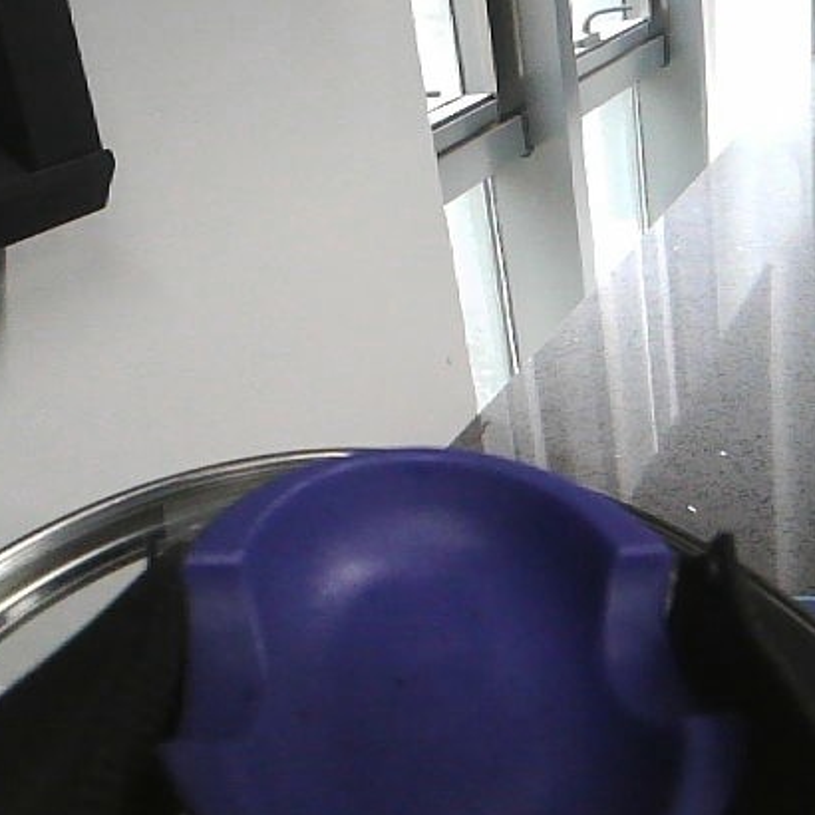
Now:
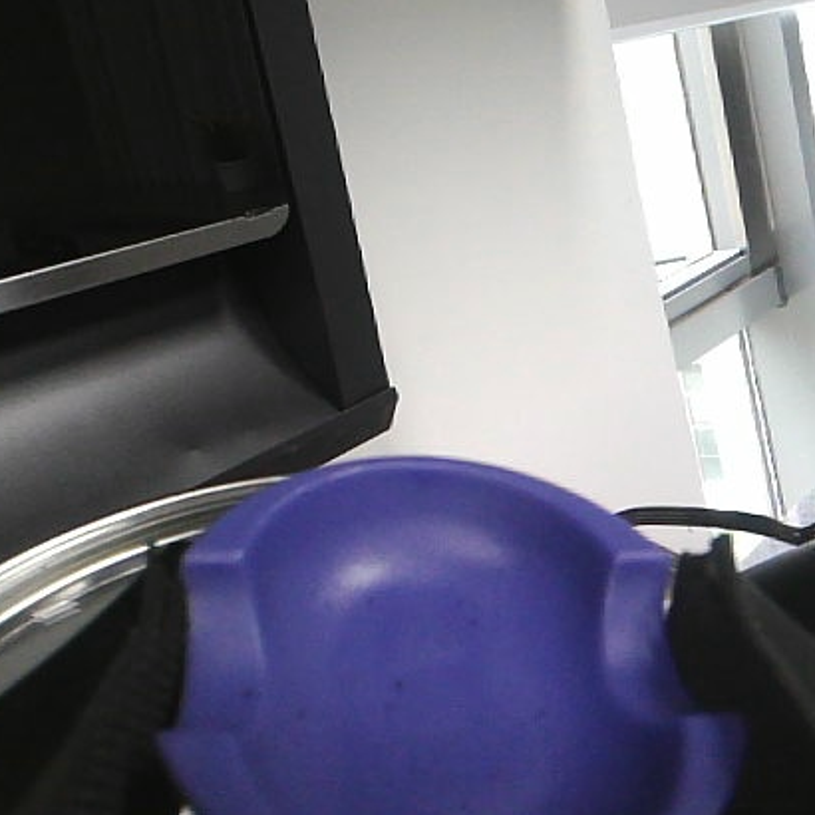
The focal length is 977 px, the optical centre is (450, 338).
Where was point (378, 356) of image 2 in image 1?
[86, 106]
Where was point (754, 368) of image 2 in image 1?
[497, 218]
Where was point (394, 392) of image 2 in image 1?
[109, 157]
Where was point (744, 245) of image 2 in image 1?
[493, 90]
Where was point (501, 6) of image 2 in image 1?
out of view
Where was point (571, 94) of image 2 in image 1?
out of view
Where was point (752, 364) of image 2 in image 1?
[495, 214]
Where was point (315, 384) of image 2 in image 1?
out of view
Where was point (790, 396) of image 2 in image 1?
[530, 248]
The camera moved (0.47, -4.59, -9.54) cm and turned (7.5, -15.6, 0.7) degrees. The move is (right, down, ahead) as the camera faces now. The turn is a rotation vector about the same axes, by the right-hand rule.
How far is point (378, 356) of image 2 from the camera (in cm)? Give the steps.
In image 1: (86, 106)
Lens distortion: small
With the camera's turn undone = (86, 106) rotated by (-7.5, 15.6, -0.7) degrees = (370, 251)
Disparity in y = 251 - 356 = -105 px
Pixels from centre = 251 - 338 = -87 px
Depth = (focal length * move down - pixels from centre * move ahead) / disparity = (977 * (-4.59) - (-87) * (-9.54)) / (-105) = (-4484.43 - 829.98) / (-105) = -5314.41 / (-105) = 50.6 cm
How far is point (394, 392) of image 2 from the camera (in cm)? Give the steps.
In image 1: (109, 157)
Lens distortion: small
With the camera's turn undone = (109, 157) rotated by (-7.5, 15.6, -0.7) degrees = (390, 296)
Disparity in y = 296 - 392 = -96 px
Pixels from centre = 296 - 338 = -42 px
Depth = (focal length * move down - pixels from centre * move ahead) / disparity = (977 * (-4.59) - (-42) * (-9.54)) / (-96) = (-4484.43 - 400.68) / (-96) = -4885.11 / (-96) = 50.9 cm
